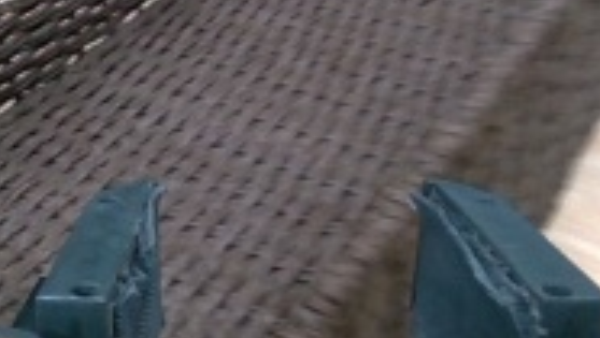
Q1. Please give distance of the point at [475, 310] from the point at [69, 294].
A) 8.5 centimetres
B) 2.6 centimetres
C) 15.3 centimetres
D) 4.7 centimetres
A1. D)

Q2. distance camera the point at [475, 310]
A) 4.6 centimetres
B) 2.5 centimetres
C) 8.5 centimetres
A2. C)

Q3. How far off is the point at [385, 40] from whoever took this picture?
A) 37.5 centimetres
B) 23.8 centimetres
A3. A)

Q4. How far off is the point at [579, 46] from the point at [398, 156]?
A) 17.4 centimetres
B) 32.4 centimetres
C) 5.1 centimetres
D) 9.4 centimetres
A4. D)

